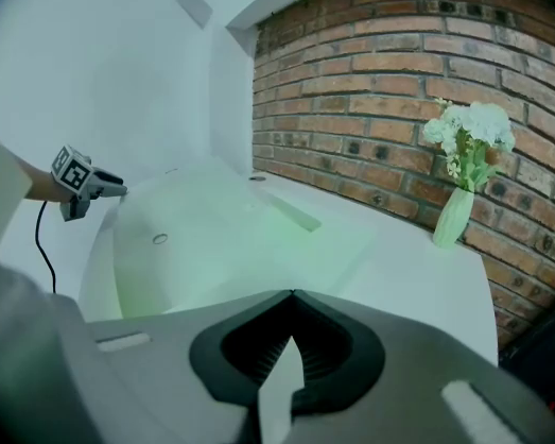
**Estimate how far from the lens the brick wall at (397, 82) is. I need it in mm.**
226 mm.

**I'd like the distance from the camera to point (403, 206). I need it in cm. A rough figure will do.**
32 cm.

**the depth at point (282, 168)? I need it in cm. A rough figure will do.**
61 cm.

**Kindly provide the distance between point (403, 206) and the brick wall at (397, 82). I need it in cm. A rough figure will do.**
30 cm.

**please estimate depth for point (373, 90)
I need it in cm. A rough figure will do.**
28 cm.

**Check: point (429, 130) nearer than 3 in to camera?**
No.

